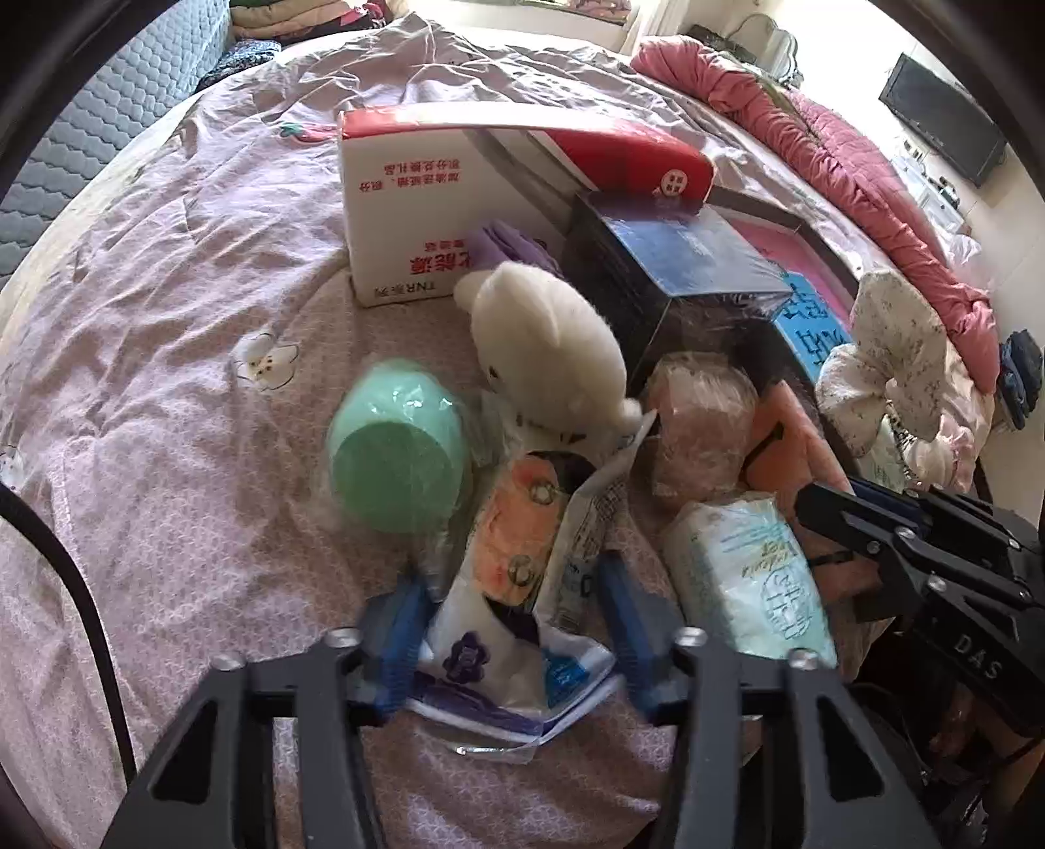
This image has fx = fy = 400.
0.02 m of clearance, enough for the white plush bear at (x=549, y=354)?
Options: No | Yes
No
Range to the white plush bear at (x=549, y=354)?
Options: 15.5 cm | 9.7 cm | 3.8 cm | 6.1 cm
9.7 cm
